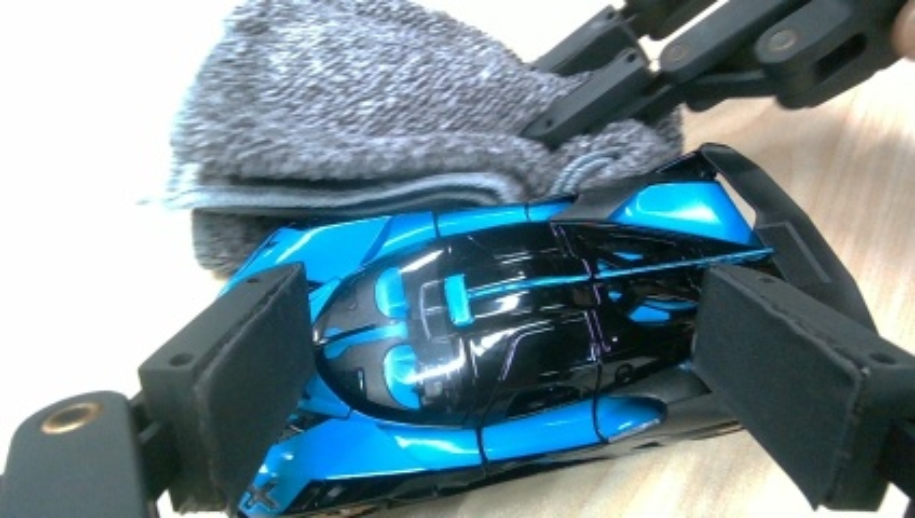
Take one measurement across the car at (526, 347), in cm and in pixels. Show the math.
True span ~ 6.2 cm
Edges: (500, 207), (550, 467)
Span in pixels = sqrt((550 - 500)**2 + (467 - 207)**2) = 265 px
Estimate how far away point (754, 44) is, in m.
0.11
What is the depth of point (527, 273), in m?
0.10
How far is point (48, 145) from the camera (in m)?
0.16
